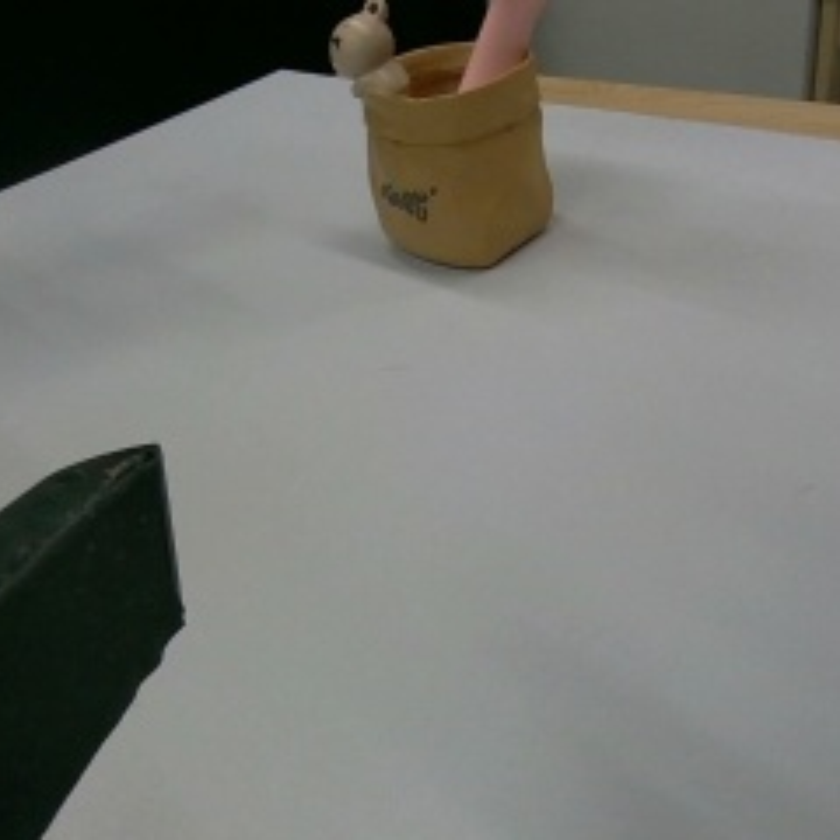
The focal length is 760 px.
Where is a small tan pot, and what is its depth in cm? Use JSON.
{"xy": [456, 166], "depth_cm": 30.9}
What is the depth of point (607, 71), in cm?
153.5
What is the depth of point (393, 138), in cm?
31.3
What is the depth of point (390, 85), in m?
0.31
